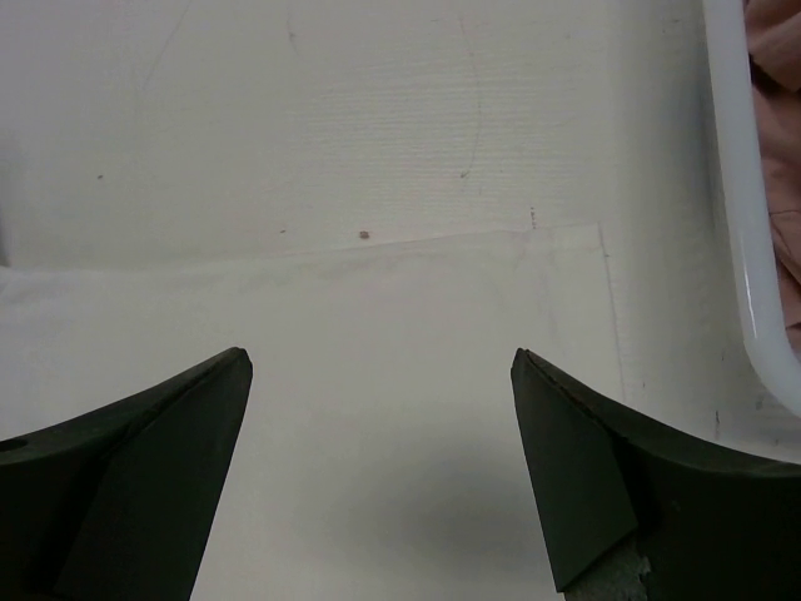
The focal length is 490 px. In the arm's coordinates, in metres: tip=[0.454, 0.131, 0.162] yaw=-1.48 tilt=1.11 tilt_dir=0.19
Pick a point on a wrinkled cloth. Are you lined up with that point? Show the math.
Wrinkled cloth: at (771, 19)
Going straight down, the gripper lands at: (434, 387)
Gap right in the image ≈ 0.153 m
Gap up in the image ≈ 0.147 m
Image right, in the arm's axes = (cos(yaw), sin(yaw)) = (cos(-1.48), sin(-1.48)) = (0.091, -0.996)
Image up, in the arm's axes = (-sin(yaw), cos(yaw)) = (0.996, 0.091)
Move = gap right × image right + gap up × image up = 0.153 × (0.091, -0.996) + 0.147 × (0.996, 0.091) = (0.160, -0.139) m
New position = tip + move = (0.454, 0.131) + (0.160, -0.139) = (0.614, -0.008) m
Length of the move = √(0.160² + (-0.139)²) = 0.212 m
Lined up (within 0.02 m)? 0.212 ≥ 0.02, so no
